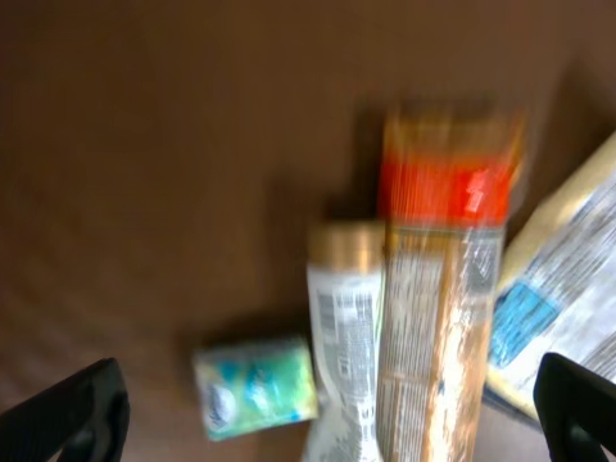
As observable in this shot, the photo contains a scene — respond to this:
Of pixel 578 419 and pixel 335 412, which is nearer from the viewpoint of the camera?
pixel 578 419

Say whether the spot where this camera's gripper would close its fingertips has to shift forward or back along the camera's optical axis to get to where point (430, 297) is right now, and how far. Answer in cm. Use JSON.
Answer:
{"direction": "forward", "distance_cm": 15.9}

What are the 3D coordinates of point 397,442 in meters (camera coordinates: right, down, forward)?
(0.058, 0.137, 0.266)

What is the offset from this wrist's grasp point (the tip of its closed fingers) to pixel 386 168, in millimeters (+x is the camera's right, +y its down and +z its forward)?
(44, -72, 160)

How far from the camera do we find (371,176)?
0.925 ft

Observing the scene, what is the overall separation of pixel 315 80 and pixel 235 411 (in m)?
0.222

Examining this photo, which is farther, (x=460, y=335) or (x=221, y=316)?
(x=221, y=316)

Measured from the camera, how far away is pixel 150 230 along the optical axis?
0.281 m

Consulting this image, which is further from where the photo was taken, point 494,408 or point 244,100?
point 494,408

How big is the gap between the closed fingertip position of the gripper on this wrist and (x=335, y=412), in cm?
20.0

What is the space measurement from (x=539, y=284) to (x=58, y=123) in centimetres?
32.7

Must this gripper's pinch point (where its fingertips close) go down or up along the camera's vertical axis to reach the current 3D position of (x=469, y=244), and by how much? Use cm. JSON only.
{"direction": "up", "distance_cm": 2.6}

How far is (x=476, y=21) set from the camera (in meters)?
0.268

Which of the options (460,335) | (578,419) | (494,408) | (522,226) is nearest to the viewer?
(578,419)

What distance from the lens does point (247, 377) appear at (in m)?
0.274

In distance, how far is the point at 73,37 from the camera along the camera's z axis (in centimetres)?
26.1

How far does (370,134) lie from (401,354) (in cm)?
14.6

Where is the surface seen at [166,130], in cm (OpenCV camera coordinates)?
(-9.0, -6.4, 27.2)

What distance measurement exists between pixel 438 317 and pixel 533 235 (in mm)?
90

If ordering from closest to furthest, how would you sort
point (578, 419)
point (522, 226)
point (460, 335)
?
point (578, 419) → point (460, 335) → point (522, 226)

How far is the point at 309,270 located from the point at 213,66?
142 millimetres

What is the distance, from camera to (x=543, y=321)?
0.270 meters

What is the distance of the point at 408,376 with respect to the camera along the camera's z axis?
0.865 feet

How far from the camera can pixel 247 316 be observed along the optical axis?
0.963ft

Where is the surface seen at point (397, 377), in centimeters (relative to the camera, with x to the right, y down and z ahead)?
(5.8, 9.5, 26.6)

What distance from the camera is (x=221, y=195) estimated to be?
28.0 centimetres

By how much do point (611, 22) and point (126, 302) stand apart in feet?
1.256
